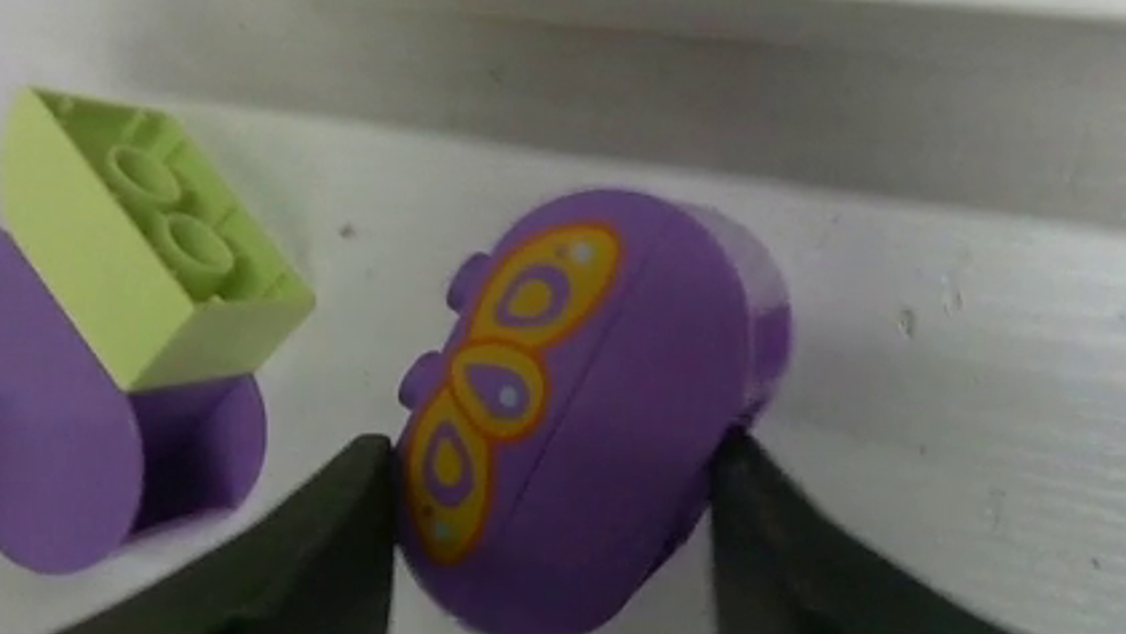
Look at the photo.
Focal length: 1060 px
[request] Which horizontal direction in the camera image points from the rounded purple lego at <621, 335> toward the green block at <127, 223>: left or right?
[reply] Left
[request] Is a rightward move in the image the correct choice for getting from the green block at <127, 223> to the rounded purple lego at <621, 335>?
[reply] Yes
